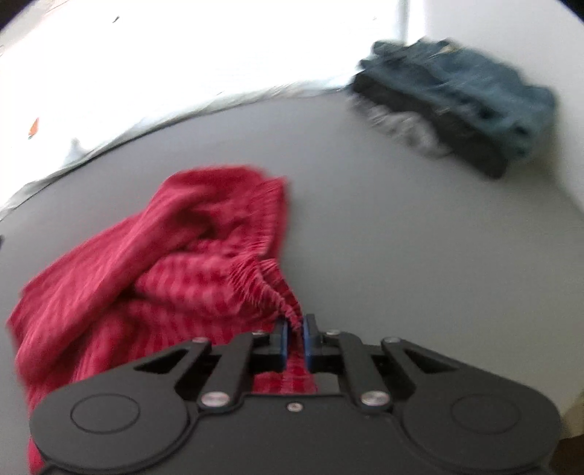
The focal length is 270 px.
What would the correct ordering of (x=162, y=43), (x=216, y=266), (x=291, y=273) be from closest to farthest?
(x=216, y=266), (x=291, y=273), (x=162, y=43)

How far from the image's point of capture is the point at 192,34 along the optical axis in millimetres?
396

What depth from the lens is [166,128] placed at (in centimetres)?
51.9

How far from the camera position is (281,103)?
1.772 feet

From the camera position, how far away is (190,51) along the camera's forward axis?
1.390 feet

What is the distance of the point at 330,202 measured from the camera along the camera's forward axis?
12.48 inches

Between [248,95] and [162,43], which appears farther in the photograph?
[248,95]

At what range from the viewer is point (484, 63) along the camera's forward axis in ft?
1.042

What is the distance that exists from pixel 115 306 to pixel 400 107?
0.493m

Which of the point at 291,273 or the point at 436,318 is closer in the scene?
the point at 436,318

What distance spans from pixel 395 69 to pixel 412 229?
1.018 feet

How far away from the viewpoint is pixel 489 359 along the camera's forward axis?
182 mm

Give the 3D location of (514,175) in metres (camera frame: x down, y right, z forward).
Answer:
(-0.130, 0.366, 0.345)

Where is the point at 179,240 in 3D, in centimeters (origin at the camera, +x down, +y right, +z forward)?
(-0.8, -9.2, 19.5)

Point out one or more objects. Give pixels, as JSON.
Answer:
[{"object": "gathered elastic waistband", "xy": [263, 262]}]

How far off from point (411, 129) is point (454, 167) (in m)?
0.098

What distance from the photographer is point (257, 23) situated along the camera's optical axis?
42.9cm
